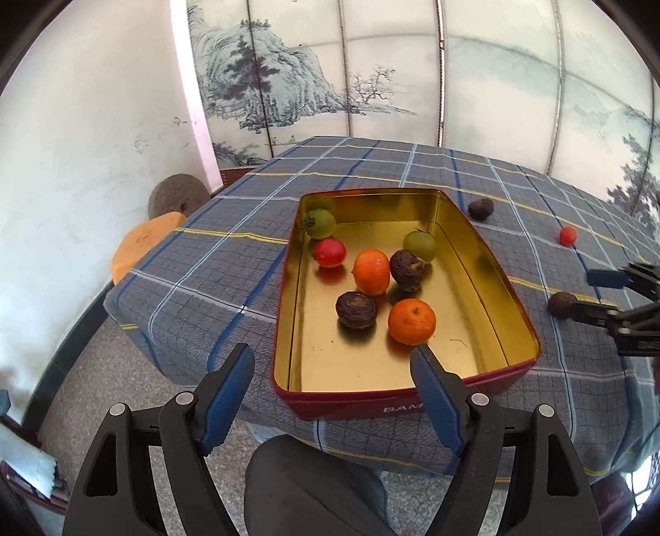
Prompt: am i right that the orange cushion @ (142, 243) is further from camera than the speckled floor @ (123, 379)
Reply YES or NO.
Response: NO

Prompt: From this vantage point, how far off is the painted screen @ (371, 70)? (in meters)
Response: The camera is 0.819 meters from the painted screen @ (371, 70).

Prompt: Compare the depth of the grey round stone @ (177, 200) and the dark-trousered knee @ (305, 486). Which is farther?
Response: The farther one is the grey round stone.

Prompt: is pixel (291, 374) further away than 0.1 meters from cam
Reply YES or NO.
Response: YES

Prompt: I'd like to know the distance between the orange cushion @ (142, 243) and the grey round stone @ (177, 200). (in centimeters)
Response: Just about 81.0 centimeters.

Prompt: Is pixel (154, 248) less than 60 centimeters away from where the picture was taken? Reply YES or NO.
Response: YES

